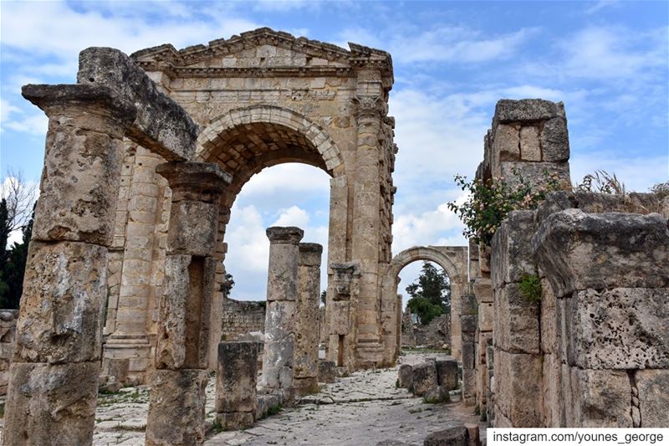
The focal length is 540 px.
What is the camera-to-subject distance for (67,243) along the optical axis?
4496mm

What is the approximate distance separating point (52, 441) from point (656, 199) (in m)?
4.92

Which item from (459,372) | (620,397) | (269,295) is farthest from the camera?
(459,372)

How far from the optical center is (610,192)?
441 cm

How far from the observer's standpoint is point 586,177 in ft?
16.2

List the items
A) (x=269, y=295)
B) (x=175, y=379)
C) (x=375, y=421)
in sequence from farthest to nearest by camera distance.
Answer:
1. (x=269, y=295)
2. (x=375, y=421)
3. (x=175, y=379)

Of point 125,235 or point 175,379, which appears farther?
point 125,235

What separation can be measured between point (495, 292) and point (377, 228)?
10.1m

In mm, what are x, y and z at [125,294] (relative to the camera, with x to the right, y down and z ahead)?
(-5839, 1989, 15102)

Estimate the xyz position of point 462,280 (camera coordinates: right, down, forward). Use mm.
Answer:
(5768, 2610, 24406)

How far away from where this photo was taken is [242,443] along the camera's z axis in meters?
6.89

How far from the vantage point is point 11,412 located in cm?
422

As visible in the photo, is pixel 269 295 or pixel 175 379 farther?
pixel 269 295

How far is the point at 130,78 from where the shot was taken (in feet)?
17.2

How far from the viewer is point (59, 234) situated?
14.7 feet

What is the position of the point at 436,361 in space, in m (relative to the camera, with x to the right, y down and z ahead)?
(2.28, 3.09, 12.00)

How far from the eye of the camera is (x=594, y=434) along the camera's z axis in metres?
2.50

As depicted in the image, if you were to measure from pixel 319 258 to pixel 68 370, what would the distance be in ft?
27.6

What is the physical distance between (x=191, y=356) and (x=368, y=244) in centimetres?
901

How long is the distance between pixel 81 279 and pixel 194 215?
6.49 feet

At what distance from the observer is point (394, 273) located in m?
23.7

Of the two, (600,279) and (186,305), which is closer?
(600,279)

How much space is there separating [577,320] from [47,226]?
13.3 ft
